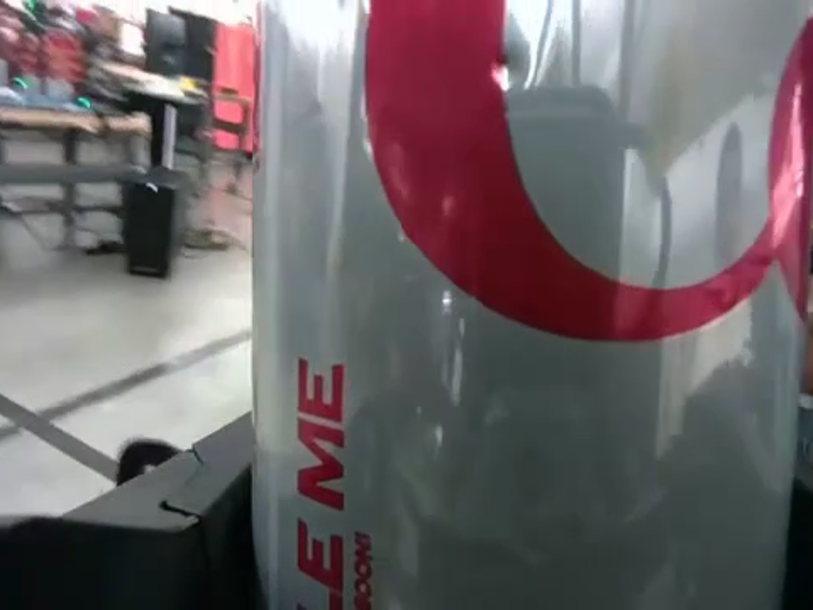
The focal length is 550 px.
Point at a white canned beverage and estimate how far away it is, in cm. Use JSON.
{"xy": [539, 155], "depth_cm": 4.9}
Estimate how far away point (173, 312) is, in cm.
291.6
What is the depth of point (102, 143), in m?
3.508
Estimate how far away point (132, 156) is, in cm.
361.0
